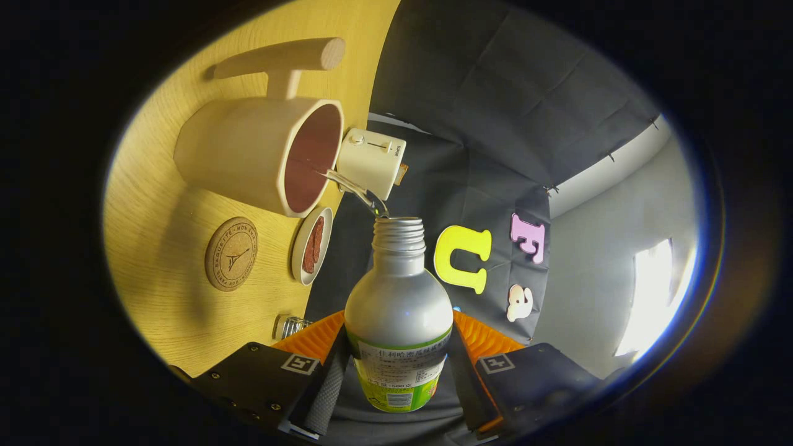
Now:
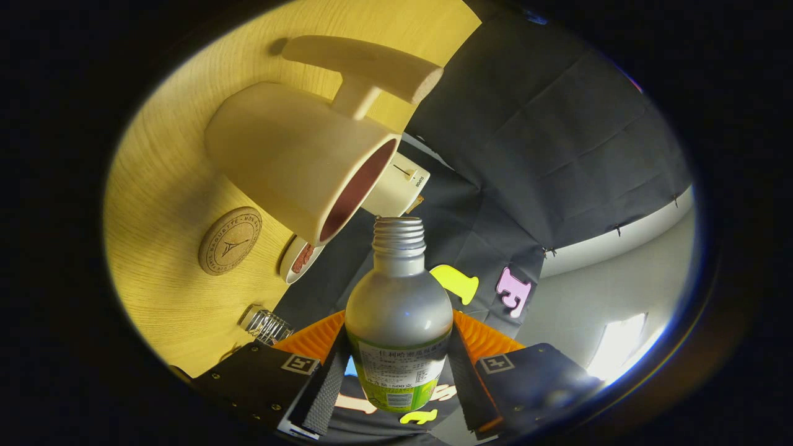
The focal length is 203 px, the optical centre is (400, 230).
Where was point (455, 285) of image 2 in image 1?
[469, 243]
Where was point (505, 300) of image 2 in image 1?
[523, 246]
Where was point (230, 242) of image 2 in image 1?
[231, 254]
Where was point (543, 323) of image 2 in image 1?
[569, 264]
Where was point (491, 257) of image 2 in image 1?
[496, 207]
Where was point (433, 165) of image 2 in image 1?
[409, 135]
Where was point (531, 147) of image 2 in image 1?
[497, 94]
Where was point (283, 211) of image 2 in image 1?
[251, 196]
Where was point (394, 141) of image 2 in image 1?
[332, 108]
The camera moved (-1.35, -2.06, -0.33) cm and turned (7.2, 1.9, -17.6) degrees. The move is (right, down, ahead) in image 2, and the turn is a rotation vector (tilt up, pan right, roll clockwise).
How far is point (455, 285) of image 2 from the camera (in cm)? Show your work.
In image 1: (469, 243)
Lens distortion: too large to triangulate
Estimated depth ~ 87.0 cm
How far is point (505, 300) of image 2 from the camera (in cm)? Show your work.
In image 1: (523, 246)
Lens distortion: too large to triangulate
Estimated depth ~ 99.3 cm
